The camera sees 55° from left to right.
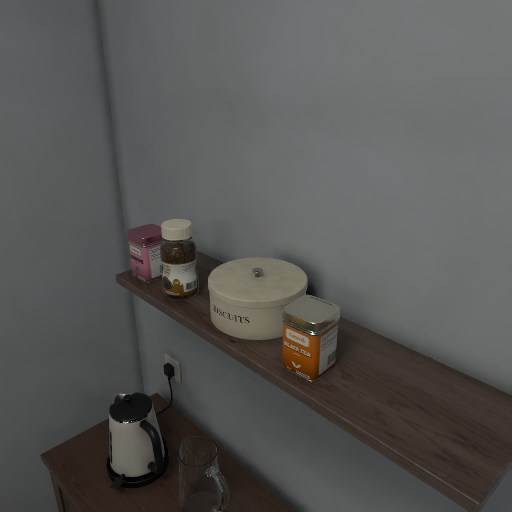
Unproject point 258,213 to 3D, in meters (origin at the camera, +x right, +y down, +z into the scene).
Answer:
(0.006, -0.097, 1.108)

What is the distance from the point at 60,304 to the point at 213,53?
0.923 metres

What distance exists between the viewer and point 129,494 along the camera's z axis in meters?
1.354

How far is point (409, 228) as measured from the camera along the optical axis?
83.4 cm

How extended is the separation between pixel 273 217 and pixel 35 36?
31.76 inches

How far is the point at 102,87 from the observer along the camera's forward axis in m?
1.430

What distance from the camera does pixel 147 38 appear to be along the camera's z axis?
1.230 metres

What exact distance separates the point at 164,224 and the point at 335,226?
1.183 feet

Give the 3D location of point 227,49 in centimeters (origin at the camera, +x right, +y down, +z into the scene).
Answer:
(-6.1, -43.9, 103.3)

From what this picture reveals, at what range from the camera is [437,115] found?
0.744 meters

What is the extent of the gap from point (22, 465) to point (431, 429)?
143.5cm

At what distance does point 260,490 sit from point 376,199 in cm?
92.9

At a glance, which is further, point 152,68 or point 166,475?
point 166,475

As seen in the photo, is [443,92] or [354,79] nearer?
[443,92]

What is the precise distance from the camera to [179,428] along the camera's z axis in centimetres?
158.6

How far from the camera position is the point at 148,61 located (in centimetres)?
125.5

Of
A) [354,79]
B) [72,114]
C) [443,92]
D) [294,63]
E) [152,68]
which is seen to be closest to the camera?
[443,92]

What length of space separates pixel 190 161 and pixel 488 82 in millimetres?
749

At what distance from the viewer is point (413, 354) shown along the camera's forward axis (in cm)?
88.4

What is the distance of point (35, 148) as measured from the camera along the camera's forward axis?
4.426 feet

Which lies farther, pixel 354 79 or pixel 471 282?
pixel 354 79

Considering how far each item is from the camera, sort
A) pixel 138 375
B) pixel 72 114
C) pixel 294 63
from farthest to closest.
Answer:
pixel 138 375 → pixel 72 114 → pixel 294 63

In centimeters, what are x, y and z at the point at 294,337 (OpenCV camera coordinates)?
(6.3, 13.4, 80.2)
